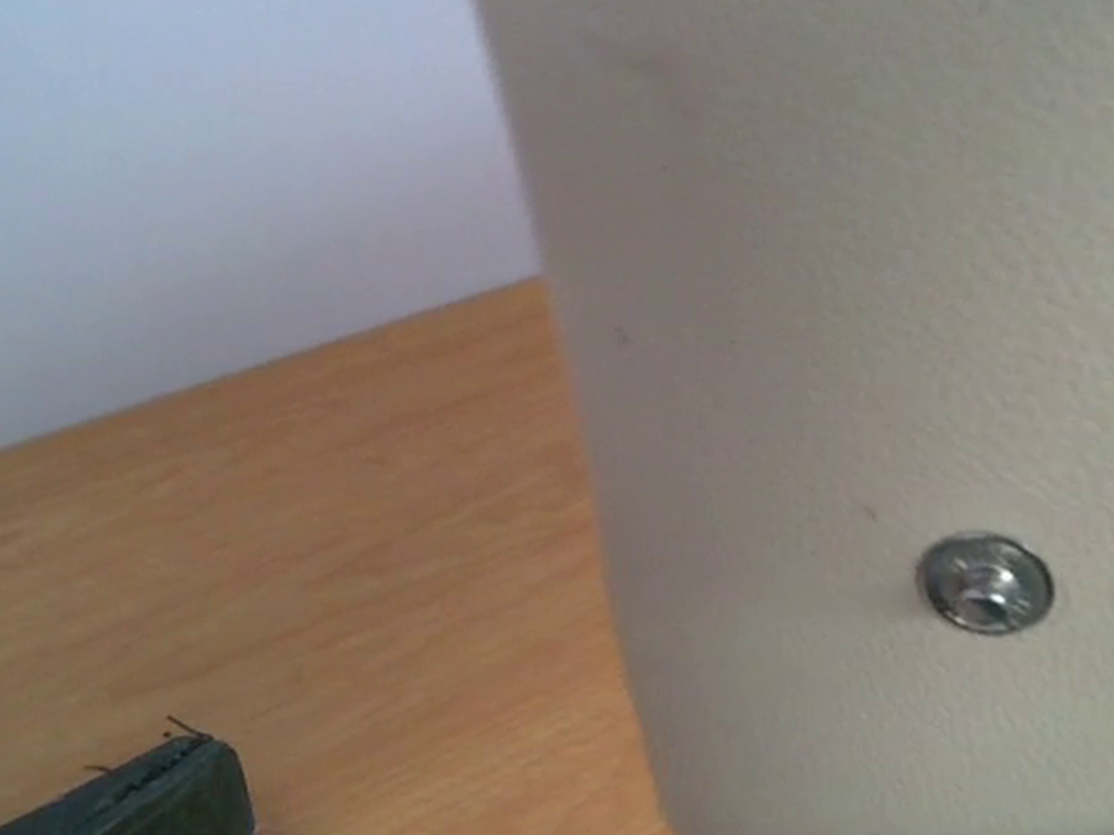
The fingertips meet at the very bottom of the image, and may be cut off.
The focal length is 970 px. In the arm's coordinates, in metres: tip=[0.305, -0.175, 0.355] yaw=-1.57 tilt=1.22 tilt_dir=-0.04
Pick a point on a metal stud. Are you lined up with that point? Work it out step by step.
Metal stud: at (986, 586)
Where the gripper would land if lowered straight down: below the picture
Error right in the picture ≈ 0.019 m
Error up in the picture ≈ 0.004 m
Picture right, in the arm's axes = (cos(yaw), sin(yaw)) = (cos(-1.57), sin(-1.57)) = (0.001, -1.000)
Picture up, in the arm's axes = (-sin(yaw), cos(yaw)) = (1.000, 0.001)
Move = error right · picture right + error up · picture up = 0.019 · (0.001, -1.000) + 0.004 · (1.000, 0.001) = (0.004, -0.019) m
Target = tip + move = (0.305, -0.175) + (0.004, -0.019) = (0.309, -0.194) m
Length of the move = √(0.004² + (-0.019)²) = 0.019 m
Lined up (within 0.02 m)? 0.019 < 0.02, so yes
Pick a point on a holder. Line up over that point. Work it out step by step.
Holder: at (949, 240)
Where the gripper would land if lowered straight down: below the picture
Error right in the picture ≈ 0.011 m
Error up in the picture ≈ 0.016 m
Picture right, in the arm's axes = (cos(yaw), sin(yaw)) = (cos(-1.57), sin(-1.57)) = (0.001, -1.000)
Picture up, in the arm's axes = (-sin(yaw), cos(yaw)) = (1.000, 0.001)
Move = error right · picture right + error up · picture up = 0.011 · (0.001, -1.000) + 0.016 · (1.000, 0.001) = (0.016, -0.011) m
Target = tip + move = (0.305, -0.175) + (0.016, -0.011) = (0.321, -0.186) m
Length of the move = √(0.016² + (-0.011)²) = 0.019 m
Already lined up (within 0.02 m)? 0.019 < 0.02, so yes
